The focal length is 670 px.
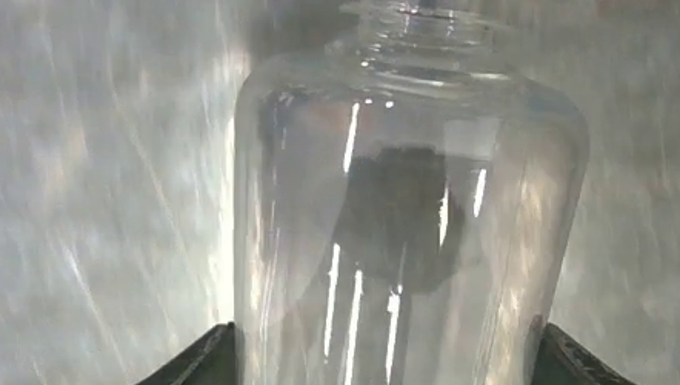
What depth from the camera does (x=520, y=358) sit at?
0.127 metres

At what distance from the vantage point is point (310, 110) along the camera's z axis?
0.117m

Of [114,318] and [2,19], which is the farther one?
[114,318]

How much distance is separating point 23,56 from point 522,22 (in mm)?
125

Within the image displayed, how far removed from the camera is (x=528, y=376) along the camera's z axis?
0.130 m

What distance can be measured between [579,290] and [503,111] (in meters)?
0.093

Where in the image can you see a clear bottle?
[410,179]

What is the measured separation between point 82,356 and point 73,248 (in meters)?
0.034

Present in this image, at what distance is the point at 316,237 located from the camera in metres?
0.120

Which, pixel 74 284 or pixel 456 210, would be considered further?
pixel 74 284

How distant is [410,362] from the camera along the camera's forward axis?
12.1 centimetres

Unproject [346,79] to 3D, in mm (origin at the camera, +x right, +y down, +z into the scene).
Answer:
(2, -19, 117)

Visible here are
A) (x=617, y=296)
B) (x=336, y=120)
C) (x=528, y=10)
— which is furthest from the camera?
(x=617, y=296)

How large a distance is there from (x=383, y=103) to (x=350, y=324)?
1.57 inches

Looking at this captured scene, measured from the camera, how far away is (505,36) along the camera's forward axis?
168mm

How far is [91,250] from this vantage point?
190 millimetres

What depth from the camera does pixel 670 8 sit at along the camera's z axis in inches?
6.50

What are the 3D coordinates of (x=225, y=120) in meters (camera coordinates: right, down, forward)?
(-0.029, -0.018, 0.178)
